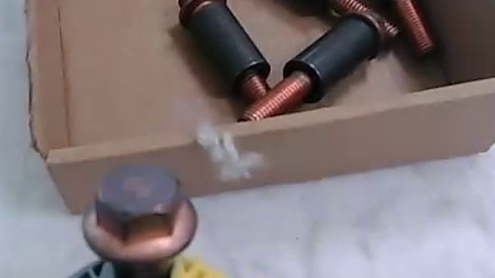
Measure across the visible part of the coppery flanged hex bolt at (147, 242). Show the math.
Real size ≈ 1.9 cm
Edges: (108, 261), (196, 219)
Size in pixels = sqrt((196 - 108)^2 + (261 - 219)^2) = 98 px
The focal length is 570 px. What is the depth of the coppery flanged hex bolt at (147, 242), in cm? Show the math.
Distance = focal length * real size / size in pixels = 570 * 1.9 / 98 = 11.1 cm
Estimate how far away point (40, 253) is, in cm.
21.8
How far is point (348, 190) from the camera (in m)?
0.225
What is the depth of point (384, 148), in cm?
21.8
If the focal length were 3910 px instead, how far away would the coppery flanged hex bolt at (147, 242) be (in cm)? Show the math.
Distance = focal length * real size / size in pixels = 3910 * 1.9 / 98 = 75.8 cm
